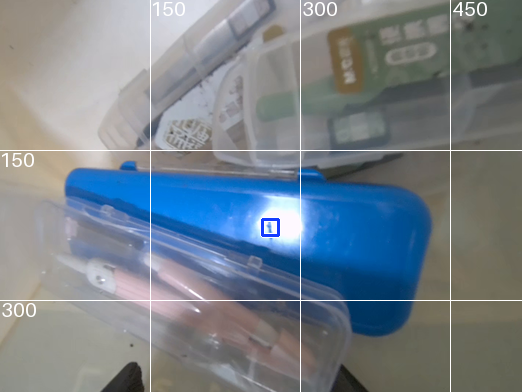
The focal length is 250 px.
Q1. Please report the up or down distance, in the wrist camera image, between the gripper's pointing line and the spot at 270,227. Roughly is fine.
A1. 0.05 meters up.

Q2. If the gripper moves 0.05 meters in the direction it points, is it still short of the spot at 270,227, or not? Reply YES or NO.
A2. NO.

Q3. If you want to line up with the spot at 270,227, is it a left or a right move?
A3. Right.

